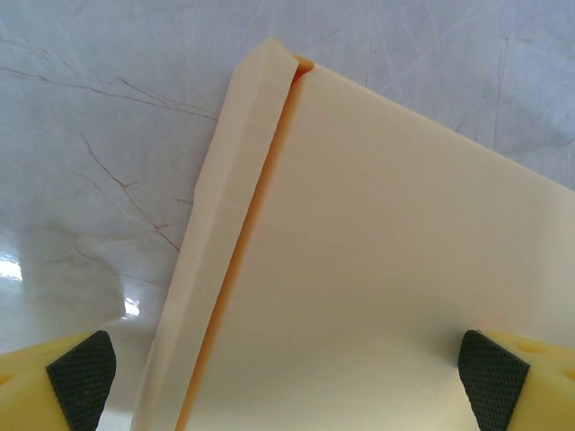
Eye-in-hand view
Report the depth value at the spot at pixel (141, 195). Round it.
approx. 10 cm
Report the depth value at the spot at pixel (163, 183). Round it.
approx. 10 cm
Report the depth value at the spot at pixel (506, 226). Round it.
approx. 10 cm
Report the depth value at the spot at pixel (542, 39). Round it.
approx. 12 cm
